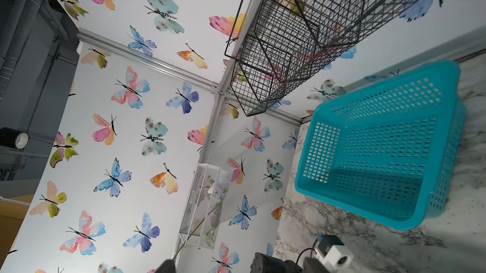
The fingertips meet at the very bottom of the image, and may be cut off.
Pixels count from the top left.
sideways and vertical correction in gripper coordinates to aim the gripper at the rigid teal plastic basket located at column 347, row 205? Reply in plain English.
The alignment correction needed for the rigid teal plastic basket located at column 347, row 205 in the tool frame is 23.0 cm to the right and 17.0 cm down.
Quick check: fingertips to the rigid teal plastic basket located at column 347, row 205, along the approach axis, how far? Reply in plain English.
Moving straight along its axis, the tool tip reaches the level of the rigid teal plastic basket located at column 347, row 205 after 26.3 cm.
